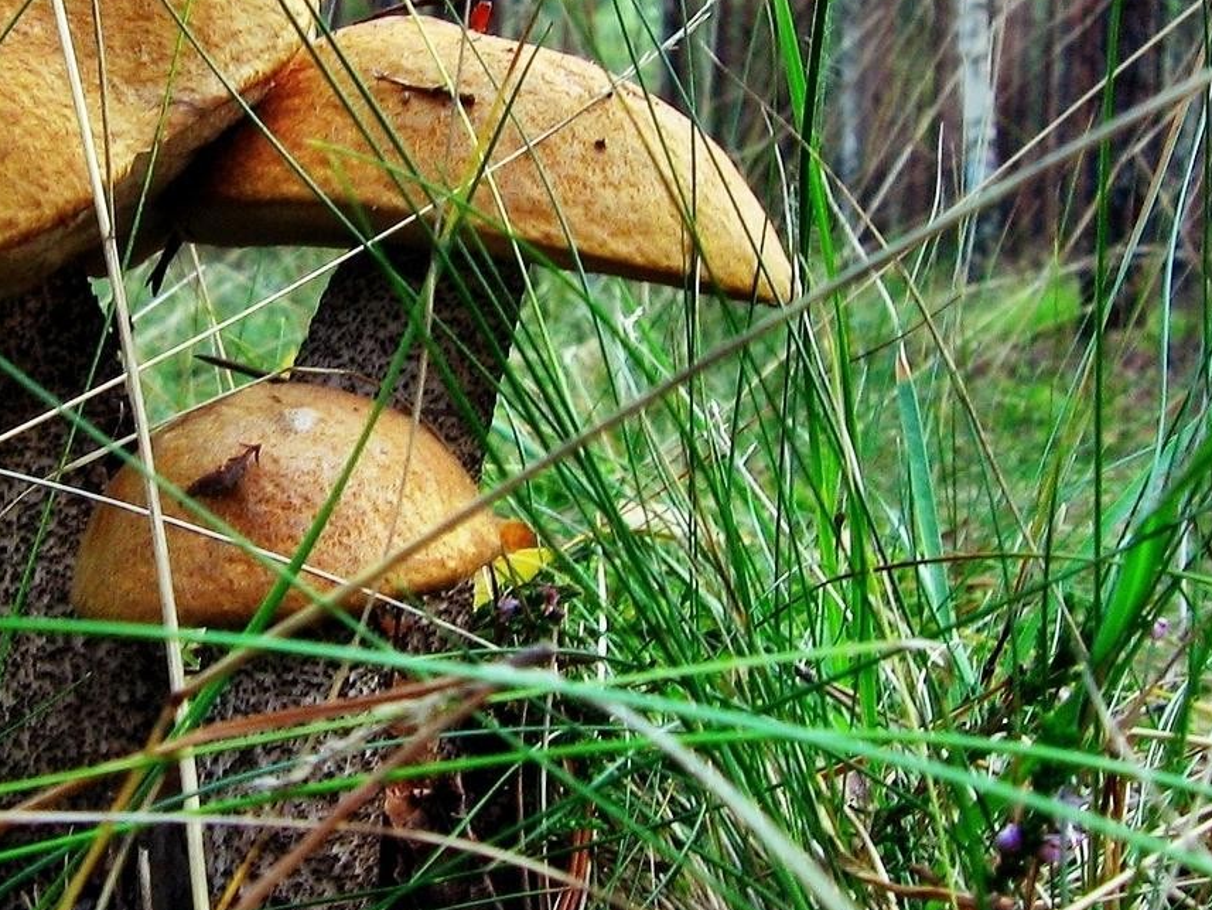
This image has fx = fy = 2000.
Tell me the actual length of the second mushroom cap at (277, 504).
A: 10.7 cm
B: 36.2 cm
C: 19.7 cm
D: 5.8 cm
D: 5.8 cm
